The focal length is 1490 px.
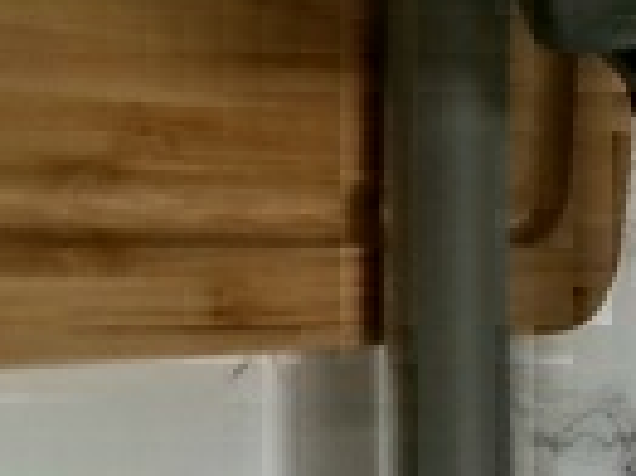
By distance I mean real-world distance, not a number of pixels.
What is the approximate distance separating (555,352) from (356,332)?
0.216ft

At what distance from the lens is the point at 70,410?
0.203 m

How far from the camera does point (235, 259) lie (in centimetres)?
19.8

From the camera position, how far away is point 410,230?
0.208 meters

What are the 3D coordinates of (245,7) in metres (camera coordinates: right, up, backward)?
(-0.010, 0.031, -0.204)

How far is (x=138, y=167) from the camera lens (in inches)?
7.51

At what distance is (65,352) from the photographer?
0.182m

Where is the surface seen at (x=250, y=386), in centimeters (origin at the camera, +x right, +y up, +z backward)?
(-1.0, -2.2, -22.2)

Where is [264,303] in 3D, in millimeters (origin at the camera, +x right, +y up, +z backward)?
(-7, -9, -200)

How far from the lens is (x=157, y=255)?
191 millimetres

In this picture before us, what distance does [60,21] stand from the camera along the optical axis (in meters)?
0.187

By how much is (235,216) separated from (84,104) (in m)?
0.025

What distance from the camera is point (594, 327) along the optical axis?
271 mm

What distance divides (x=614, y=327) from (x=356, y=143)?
83mm

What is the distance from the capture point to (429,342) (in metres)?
0.206

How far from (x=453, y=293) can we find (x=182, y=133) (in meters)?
0.043
